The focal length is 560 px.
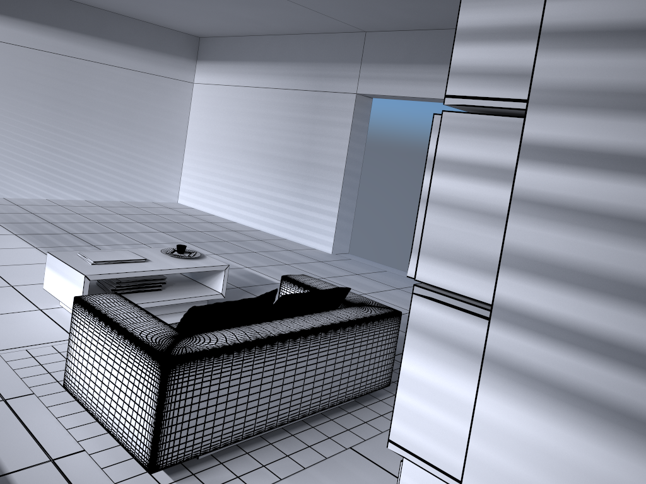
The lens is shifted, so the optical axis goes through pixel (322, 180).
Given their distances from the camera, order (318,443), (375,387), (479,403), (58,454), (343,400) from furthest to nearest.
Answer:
(375,387)
(343,400)
(318,443)
(58,454)
(479,403)

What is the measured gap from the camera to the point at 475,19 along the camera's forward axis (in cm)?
126

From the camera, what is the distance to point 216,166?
376 inches

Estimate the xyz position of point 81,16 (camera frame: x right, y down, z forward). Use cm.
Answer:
(-371, -252, 854)

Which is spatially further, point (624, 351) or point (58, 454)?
point (58, 454)

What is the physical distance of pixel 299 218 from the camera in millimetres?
8122

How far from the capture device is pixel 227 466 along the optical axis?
97.6 inches

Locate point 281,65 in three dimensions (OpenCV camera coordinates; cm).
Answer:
(-64, -176, 856)

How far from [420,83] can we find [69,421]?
536cm

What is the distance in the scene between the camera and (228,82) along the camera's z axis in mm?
9442

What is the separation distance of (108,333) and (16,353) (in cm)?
116

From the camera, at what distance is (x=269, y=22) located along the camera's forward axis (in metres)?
7.80

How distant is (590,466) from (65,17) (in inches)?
359

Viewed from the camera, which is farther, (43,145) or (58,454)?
(43,145)

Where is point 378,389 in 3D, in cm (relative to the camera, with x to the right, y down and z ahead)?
(33, 126, 334)

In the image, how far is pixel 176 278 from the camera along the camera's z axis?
189 inches

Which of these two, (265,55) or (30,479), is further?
(265,55)

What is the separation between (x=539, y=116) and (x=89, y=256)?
3825mm

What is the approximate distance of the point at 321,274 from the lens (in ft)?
21.0

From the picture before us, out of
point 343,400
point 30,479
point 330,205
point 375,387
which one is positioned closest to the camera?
point 30,479

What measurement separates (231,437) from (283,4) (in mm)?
5232

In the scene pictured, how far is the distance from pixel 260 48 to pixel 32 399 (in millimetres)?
6944

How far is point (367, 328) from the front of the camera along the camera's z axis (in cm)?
315
